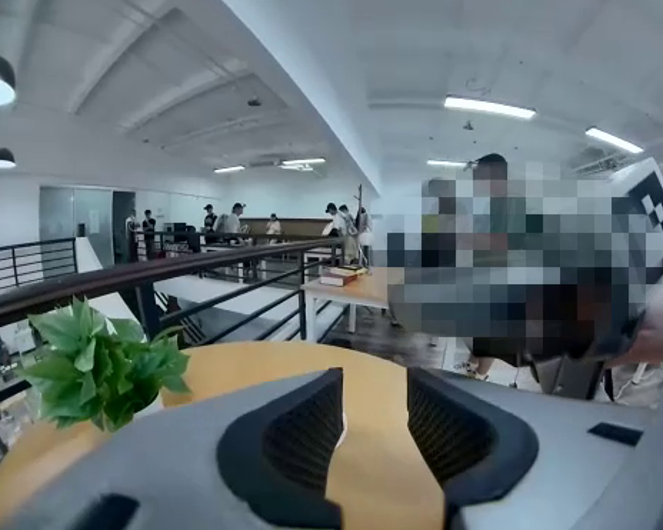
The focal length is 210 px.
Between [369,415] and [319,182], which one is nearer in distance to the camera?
[369,415]

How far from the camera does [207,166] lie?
645.4cm

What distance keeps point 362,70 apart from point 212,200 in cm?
603.9

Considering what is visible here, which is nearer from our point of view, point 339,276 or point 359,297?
point 359,297

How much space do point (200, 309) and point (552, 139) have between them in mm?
6316

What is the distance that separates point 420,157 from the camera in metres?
5.29

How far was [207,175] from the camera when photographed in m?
6.47

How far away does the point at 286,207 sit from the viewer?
6638 millimetres

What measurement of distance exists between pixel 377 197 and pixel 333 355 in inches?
219.63

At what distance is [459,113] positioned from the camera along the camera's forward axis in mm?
3120

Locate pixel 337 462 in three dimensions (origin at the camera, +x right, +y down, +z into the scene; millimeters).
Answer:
(-4, 333, 293)

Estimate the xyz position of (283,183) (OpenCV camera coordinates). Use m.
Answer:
(-1.515, -2.483, 6.489)

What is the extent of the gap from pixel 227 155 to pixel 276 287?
4.94 m

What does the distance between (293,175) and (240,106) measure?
2803 mm

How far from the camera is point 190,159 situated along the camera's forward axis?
5862 mm

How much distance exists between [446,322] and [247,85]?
445.4 centimetres

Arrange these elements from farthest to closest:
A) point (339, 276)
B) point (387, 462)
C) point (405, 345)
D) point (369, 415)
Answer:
point (405, 345) > point (339, 276) > point (369, 415) > point (387, 462)

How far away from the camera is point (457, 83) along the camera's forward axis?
2.40 metres

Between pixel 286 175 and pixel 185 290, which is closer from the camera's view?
pixel 185 290

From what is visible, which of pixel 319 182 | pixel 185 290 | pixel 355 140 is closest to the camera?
pixel 355 140

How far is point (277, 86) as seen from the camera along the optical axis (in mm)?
1344

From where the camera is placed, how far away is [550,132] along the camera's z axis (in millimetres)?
2579

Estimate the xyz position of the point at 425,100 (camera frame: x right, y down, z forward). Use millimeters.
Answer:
(1534, -2956, 3036)
